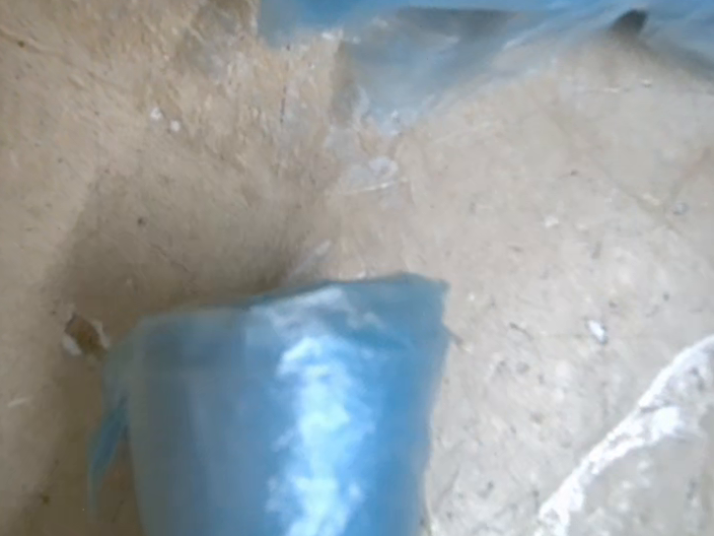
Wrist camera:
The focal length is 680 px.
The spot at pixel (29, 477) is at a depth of 10.5 centimetres.
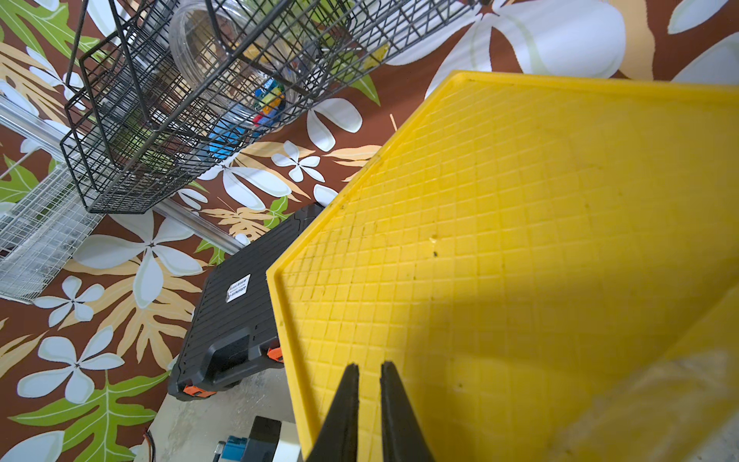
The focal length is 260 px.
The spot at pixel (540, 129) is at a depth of 12.4 centimetres.
